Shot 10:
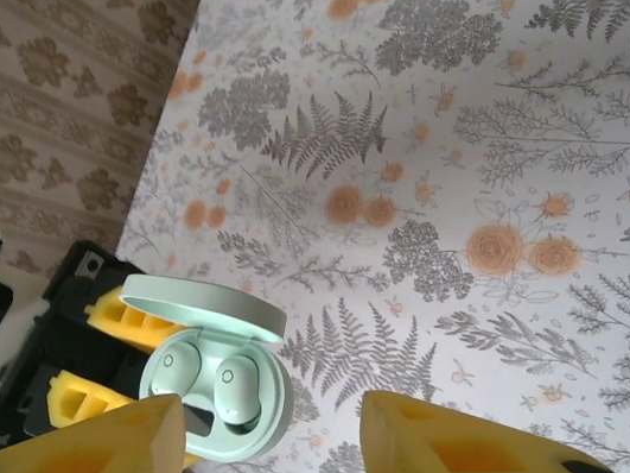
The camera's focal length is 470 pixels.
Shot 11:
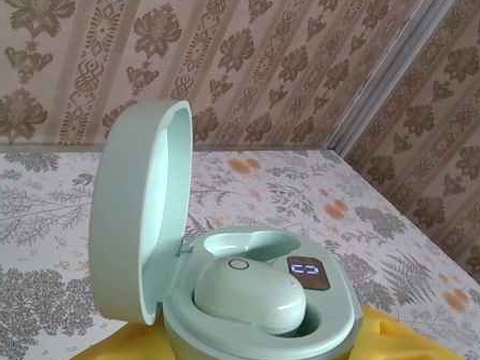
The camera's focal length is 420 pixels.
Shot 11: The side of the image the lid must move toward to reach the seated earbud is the right.
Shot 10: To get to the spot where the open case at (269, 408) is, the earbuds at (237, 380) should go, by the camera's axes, 1.0cm right, 0.8cm down and 0.2cm back.
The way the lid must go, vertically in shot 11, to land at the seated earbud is down.
